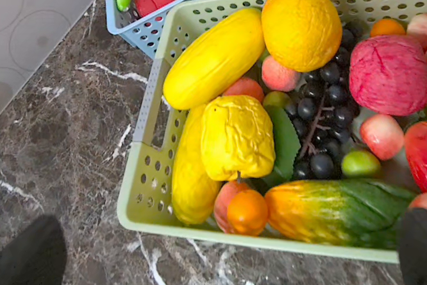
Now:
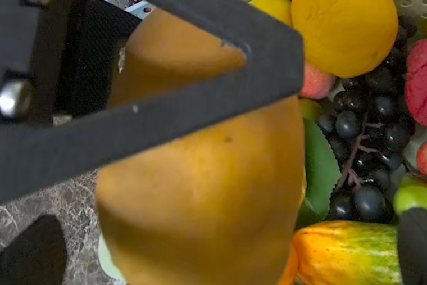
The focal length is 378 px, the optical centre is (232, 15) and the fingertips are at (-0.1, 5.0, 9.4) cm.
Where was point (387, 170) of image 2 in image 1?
[338, 143]
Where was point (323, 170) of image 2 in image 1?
[287, 143]
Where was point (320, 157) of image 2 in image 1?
[285, 134]
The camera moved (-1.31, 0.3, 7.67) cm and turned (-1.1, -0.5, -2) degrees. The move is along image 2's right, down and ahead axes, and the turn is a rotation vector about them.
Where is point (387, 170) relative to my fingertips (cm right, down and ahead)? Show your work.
In image 1: (338, 143)
Lens distortion: small
Without the rotation = (338, 143) rotated by (1.1, 0.5, 2) degrees = (336, 139)
Shift in x = 336 − 387 = -51 px
Pixels from centre = 336 − 232 = 104 px
Depth = (focal length × move right − pixels from centre × move ahead) / shift = (378 × (-1.31) − 104 × 7.67) / (-51) = (-495.18 − 797.68) / (-51) = -1292.86 / (-51) = 25.4 cm
Right of the camera ≈ 10.4 cm
Down from the camera ≈ 9.8 cm
From the fingertips = (right, down, depth) − fingertips = (10.4, 9.8, 25.4) − (-0.1, 5.0, 9.4) = (10.5, 4.8, 16.0) cm
If I closed now, would that point be between the fingertips? no
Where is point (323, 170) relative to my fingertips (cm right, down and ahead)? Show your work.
In image 1: (287, 143)
Lens distortion: small
Without the rotation = (287, 143) rotated by (1.1, 0.5, 2) degrees = (286, 137)
Shift in x = 286 − 323 = -37 px
Pixels from centre = 286 − 232 = 54 px
Depth = (focal length × move right − pixels from centre × move ahead) / shift = (378 × (-1.31) − 54 × 7.67) / (-37) = (-495.18 − 414.18) / (-37) = -909.36 / (-37) = 24.6 cm
Right of the camera ≈ 6.0 cm
Down from the camera ≈ 9.5 cm
From the fingertips = (right, down, depth) − fingertips = (6.0, 9.5, 24.6) − (-0.1, 5.0, 9.4) = (6.1, 4.5, 15.2) cm
If I closed now, would that point be between the fingertips? no
